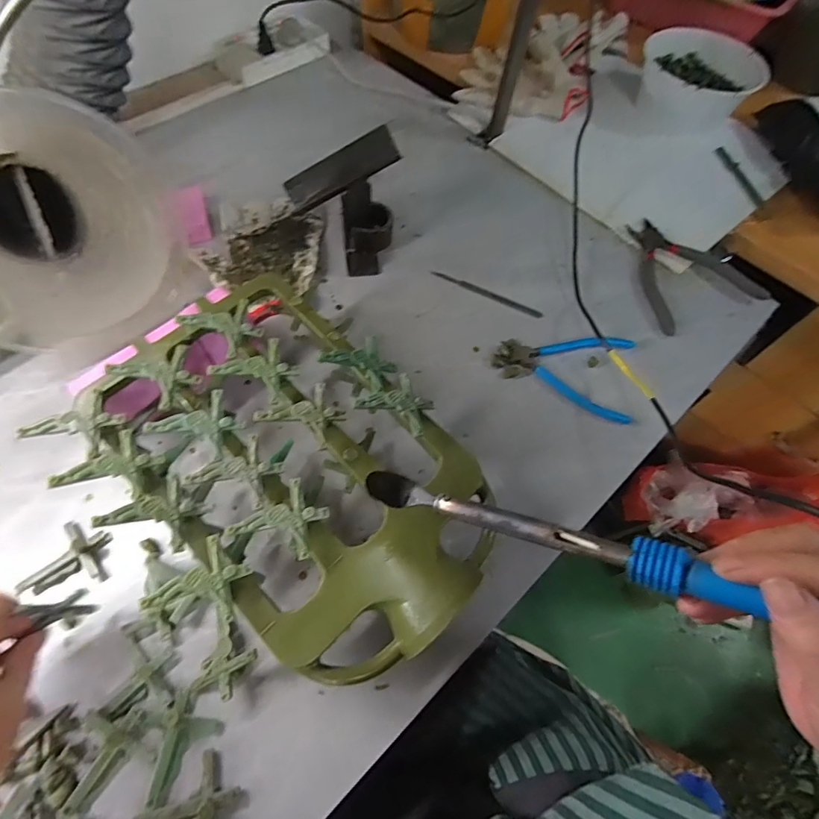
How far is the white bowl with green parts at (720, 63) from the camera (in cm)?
70.0
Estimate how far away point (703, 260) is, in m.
0.554
